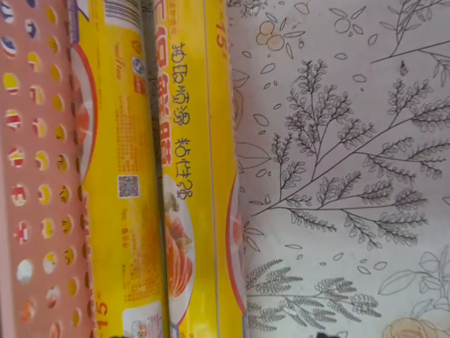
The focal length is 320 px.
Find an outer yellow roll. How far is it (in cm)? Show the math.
Position in the image: (197, 148)
Edge pixels: (163, 186), (237, 181)
Apparent size = sqrt((237 - 163)^2 + (186 - 181)^2) = 74 px
Actual size ≈ 3.7 cm
Distance = focal length * actual size / apparent size = 320 * 3.7 / 74 = 16.0 cm
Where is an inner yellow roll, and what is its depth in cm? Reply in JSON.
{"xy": [111, 122], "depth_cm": 16.1}
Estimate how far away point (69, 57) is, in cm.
17.2
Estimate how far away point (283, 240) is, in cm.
17.7
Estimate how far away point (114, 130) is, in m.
0.16
